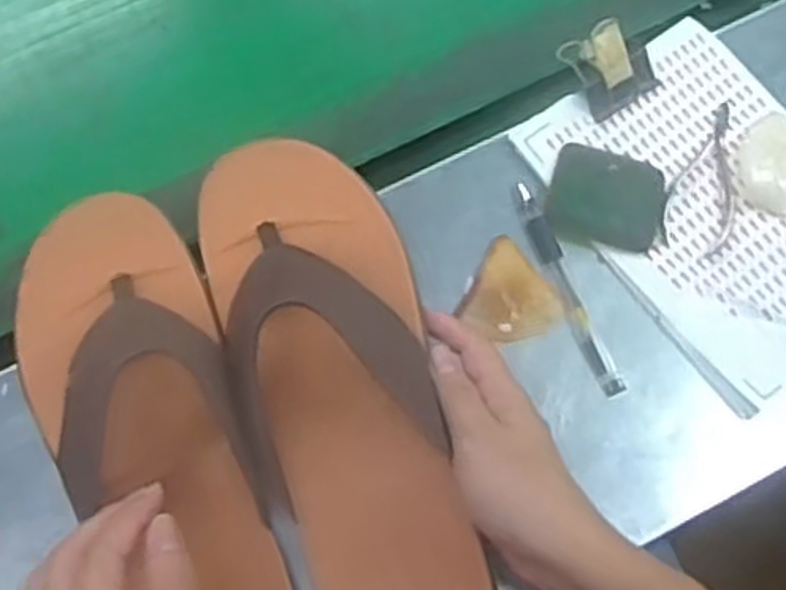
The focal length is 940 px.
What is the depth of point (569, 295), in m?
0.548
